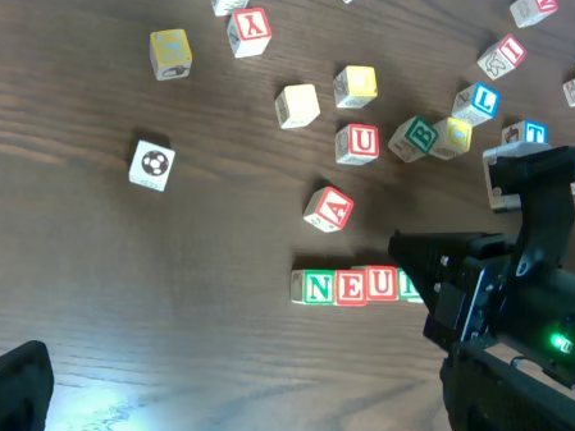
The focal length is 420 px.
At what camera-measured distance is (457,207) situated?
0.463m

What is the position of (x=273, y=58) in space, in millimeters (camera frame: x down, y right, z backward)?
(-157, -15, -416)

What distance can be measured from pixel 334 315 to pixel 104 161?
25.1 cm

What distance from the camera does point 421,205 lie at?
44.8cm

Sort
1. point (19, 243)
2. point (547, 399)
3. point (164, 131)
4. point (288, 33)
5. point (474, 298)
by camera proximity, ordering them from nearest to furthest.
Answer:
1. point (547, 399)
2. point (474, 298)
3. point (19, 243)
4. point (164, 131)
5. point (288, 33)

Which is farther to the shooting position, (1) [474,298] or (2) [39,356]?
(1) [474,298]

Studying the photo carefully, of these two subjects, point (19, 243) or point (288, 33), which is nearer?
point (19, 243)

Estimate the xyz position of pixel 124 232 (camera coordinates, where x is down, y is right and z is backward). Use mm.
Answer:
(14, -139, -341)

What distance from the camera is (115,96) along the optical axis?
0.356 m

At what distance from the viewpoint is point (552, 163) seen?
9.55 inches

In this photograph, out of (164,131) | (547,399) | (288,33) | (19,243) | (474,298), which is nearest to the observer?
(547,399)

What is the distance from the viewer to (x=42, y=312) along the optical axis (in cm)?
31.0

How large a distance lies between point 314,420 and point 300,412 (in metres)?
0.015

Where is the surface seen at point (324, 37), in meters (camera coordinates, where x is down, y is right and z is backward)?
(-0.185, 0.037, -0.440)

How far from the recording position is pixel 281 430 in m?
0.362

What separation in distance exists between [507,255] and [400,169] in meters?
0.195

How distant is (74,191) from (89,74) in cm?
10.6

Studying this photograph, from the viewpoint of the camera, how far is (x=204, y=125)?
38.0 centimetres

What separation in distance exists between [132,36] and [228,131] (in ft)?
0.405

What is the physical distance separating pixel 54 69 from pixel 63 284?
186mm

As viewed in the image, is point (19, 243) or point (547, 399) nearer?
point (547, 399)

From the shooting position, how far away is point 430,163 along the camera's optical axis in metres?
0.460

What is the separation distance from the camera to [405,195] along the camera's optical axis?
44.3 centimetres
